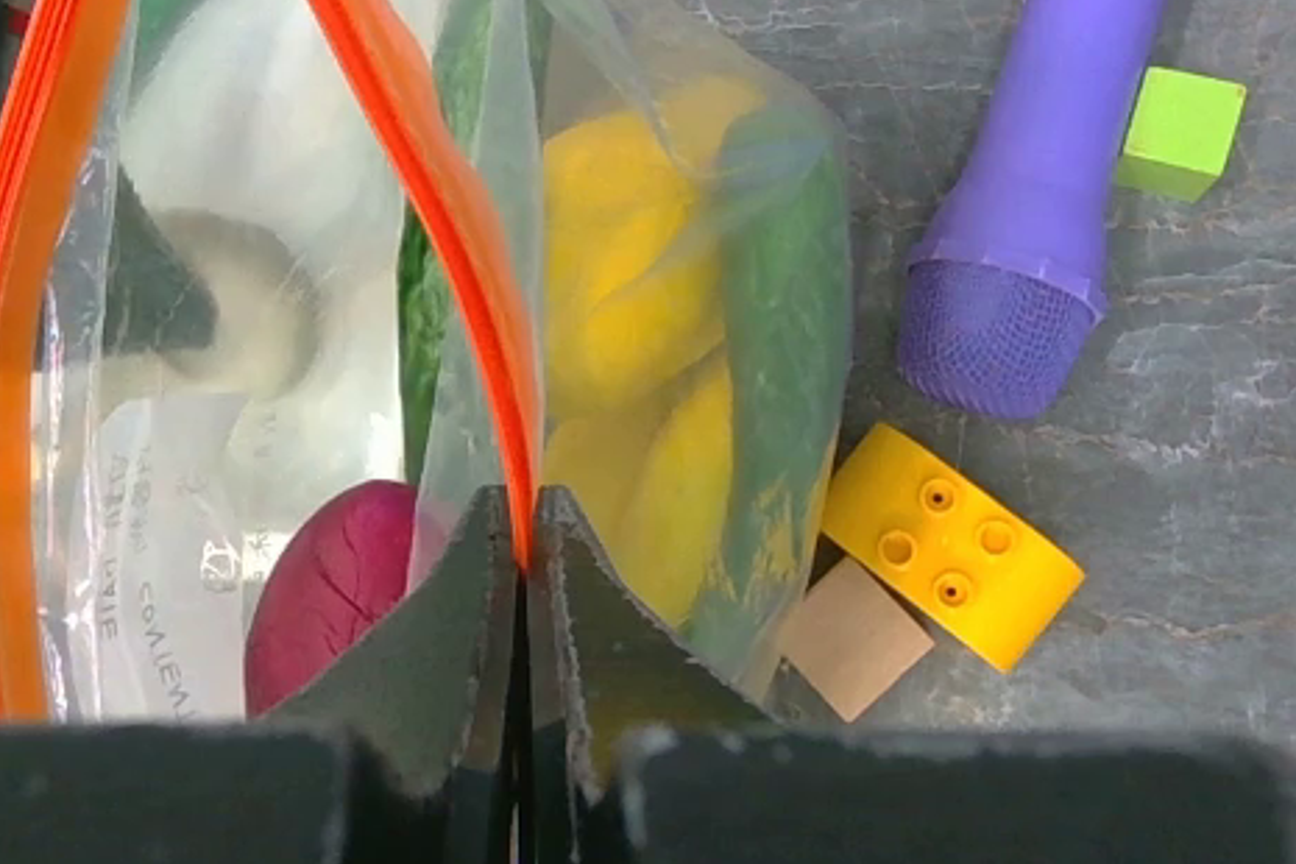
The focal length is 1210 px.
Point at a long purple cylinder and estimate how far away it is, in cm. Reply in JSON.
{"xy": [1024, 216], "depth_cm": 29.2}
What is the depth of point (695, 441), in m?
0.255
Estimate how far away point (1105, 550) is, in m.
0.316
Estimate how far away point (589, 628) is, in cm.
9.8
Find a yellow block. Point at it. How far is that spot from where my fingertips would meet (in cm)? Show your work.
Where the fingertips would meet: pixel (524, 508), depth ≈ 15.0 cm
Yellow block: pixel (915, 522), depth ≈ 29.4 cm
Ahead = object depth - fingertip depth = 29.4 - 15.0 = 14.4 cm
Right of the fingertips ≈ 9.4 cm
Down from the fingertips ≈ 2.0 cm
Distance = sqrt(ahead^2 + right^2 + down^2) = sqrt(14.4^2 + 9.4^2 + 2.0^2) = 17.3 cm
